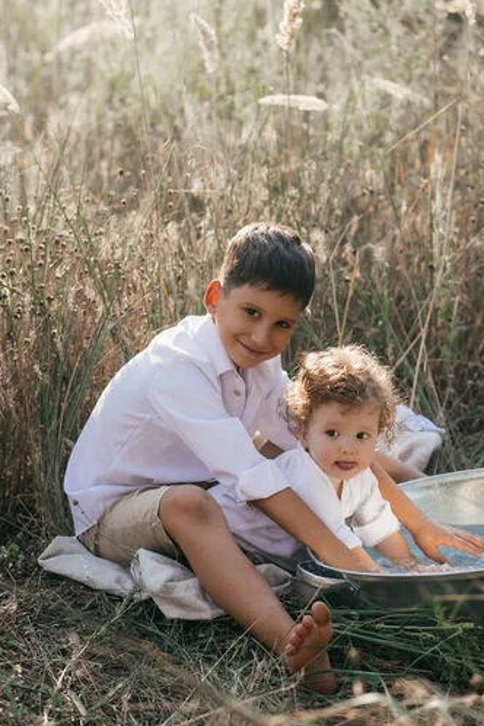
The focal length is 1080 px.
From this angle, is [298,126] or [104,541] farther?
[298,126]

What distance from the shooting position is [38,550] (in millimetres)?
2939

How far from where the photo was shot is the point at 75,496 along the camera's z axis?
2801 millimetres

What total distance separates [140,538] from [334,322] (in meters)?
1.24

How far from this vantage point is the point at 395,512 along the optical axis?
2794mm

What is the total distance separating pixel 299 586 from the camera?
101 inches

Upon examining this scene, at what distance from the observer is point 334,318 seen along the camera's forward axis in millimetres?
3601

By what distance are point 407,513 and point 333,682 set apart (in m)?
0.68

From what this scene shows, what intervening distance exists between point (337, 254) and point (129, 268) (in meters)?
0.83

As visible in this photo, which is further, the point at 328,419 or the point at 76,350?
the point at 76,350

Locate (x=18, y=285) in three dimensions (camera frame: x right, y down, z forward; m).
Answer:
(-0.63, -0.22, 3.05)

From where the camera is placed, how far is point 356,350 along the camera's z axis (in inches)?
107

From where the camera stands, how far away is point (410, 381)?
3.64 metres

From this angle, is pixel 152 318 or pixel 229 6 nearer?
pixel 152 318

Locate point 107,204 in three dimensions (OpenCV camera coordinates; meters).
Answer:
(-0.49, -0.57, 3.91)

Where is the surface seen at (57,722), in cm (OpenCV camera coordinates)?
(-35, 67, 205)

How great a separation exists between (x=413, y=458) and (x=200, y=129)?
1554 mm

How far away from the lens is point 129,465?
8.97 feet

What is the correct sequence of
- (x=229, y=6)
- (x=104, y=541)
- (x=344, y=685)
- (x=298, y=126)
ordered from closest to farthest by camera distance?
1. (x=344, y=685)
2. (x=104, y=541)
3. (x=298, y=126)
4. (x=229, y=6)

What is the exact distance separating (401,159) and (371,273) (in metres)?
0.69

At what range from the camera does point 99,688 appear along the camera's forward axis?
2238 mm

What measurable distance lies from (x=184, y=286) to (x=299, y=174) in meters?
0.65

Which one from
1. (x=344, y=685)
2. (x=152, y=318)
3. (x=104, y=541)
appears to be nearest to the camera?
(x=344, y=685)
